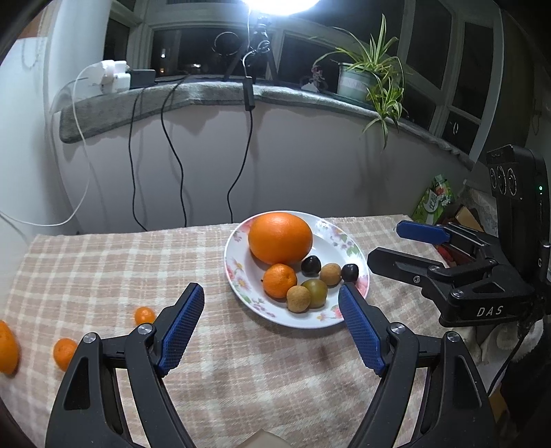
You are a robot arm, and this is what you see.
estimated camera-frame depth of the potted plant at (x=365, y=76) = 39.9cm
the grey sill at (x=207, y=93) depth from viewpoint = 31.5cm
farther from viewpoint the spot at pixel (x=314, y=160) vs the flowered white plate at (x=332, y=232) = The spot at pixel (x=314, y=160)
